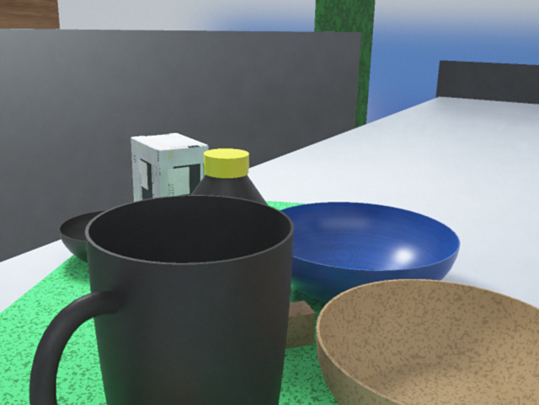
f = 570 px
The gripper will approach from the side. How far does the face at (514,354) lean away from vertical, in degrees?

36

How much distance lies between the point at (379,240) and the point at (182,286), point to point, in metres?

0.311

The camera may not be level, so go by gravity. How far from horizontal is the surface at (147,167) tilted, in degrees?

90

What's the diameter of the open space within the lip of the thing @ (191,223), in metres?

0.095

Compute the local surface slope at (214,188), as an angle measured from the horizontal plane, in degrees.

55

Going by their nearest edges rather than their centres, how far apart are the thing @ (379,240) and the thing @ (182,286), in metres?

0.072

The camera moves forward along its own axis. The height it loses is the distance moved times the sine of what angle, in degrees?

17

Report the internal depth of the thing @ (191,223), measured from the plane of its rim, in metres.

0.103

